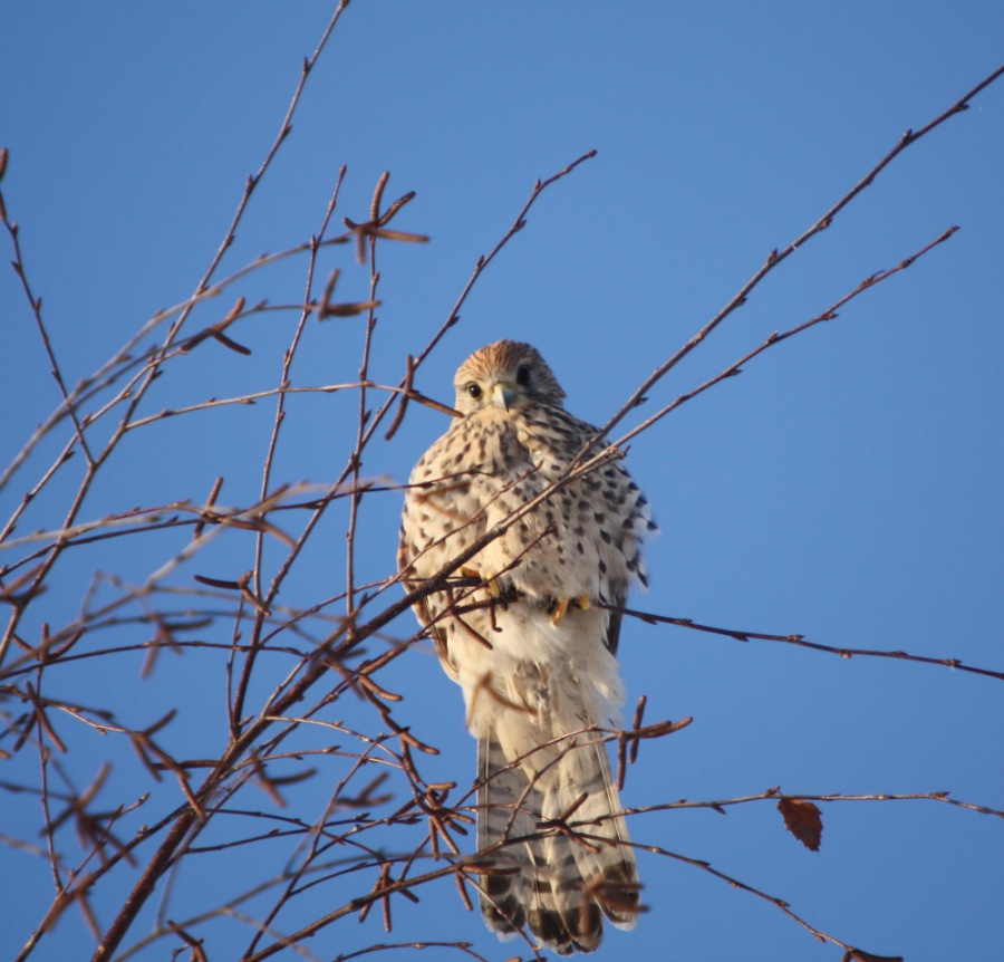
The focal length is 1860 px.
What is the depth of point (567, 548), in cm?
92.4
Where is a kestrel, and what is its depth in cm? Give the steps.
Pixel: (532, 640)
Opposite edges: (501, 340), (568, 952)
Span in pixels = √((568 - 501)² + (952 - 340)²) = 616 px
Actual span ≈ 31.0 cm
Distance = focal length · actual span / span in pixels = 1860 · 31.0 / 616 = 93.6 cm
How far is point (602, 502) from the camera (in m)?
0.94
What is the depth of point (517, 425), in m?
0.98
